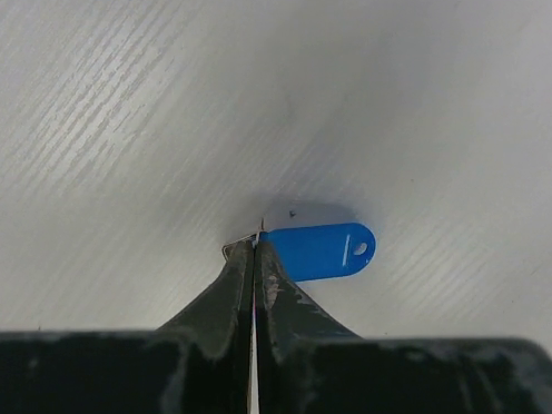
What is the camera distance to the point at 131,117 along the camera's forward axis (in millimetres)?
145

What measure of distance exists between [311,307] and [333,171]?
79 mm

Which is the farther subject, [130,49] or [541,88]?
[541,88]

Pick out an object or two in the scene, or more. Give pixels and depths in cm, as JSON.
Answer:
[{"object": "blue-tagged key", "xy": [317, 249], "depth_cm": 16.2}]

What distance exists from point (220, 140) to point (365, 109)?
53 millimetres

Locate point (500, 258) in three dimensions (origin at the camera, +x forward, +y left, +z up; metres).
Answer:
(0.182, -0.092, -0.021)

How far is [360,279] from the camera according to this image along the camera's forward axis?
0.175 meters

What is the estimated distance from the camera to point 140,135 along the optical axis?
14.7cm

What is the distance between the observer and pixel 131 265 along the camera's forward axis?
16.0cm

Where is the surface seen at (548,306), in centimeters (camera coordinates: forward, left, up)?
(19.2, -11.8, -4.3)

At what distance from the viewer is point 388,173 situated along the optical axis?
0.163 m

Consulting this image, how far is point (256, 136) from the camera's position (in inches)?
6.00

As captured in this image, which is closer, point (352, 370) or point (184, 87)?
point (352, 370)

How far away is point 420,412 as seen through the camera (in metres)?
0.031

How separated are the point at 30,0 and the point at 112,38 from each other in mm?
27

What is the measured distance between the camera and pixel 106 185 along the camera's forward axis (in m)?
0.150
